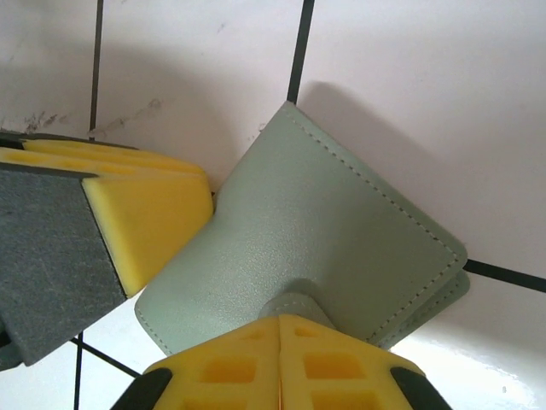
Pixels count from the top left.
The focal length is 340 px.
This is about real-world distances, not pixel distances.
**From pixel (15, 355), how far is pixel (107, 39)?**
0.131 m

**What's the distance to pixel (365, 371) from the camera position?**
0.063 m

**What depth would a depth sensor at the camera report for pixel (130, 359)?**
0.170 m

